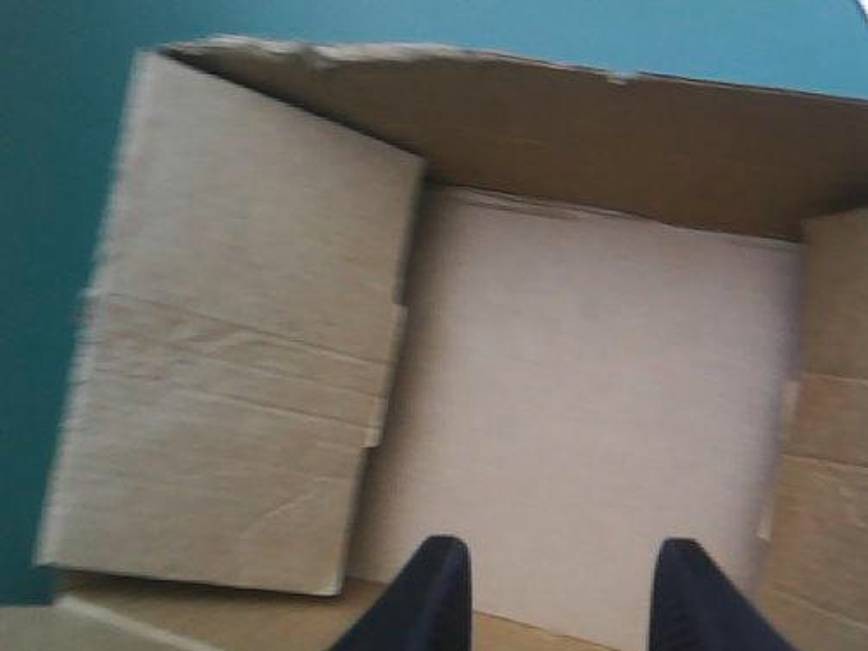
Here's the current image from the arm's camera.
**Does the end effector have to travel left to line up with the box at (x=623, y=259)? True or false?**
False.

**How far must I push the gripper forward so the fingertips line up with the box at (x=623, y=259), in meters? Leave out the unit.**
0.243

